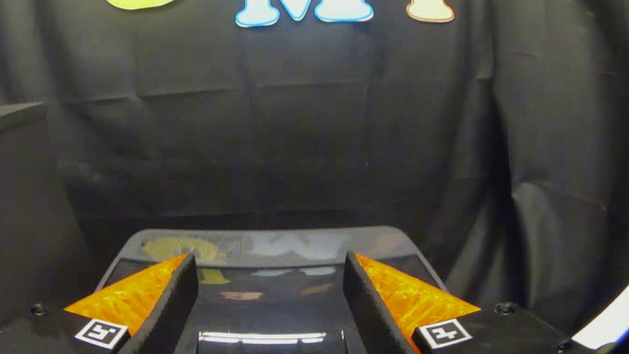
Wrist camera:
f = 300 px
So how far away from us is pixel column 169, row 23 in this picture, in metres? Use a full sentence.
Seen from the camera, pixel column 169, row 23 lies at a depth of 0.600 metres.
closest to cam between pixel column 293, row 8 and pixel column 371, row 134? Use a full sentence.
When pixel column 293, row 8 and pixel column 371, row 134 are compared by distance to the camera, the closer is pixel column 293, row 8.
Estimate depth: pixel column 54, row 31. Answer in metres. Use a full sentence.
The picture puts pixel column 54, row 31 at a depth of 0.484 metres.
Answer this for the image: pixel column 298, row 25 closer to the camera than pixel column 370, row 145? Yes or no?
Yes
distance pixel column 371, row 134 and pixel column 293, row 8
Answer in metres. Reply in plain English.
Straight-line distance, pixel column 371, row 134 to pixel column 293, row 8: 0.436 metres.
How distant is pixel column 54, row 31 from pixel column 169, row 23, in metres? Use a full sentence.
The estimated distance from pixel column 54, row 31 to pixel column 169, row 23 is 0.344 metres.
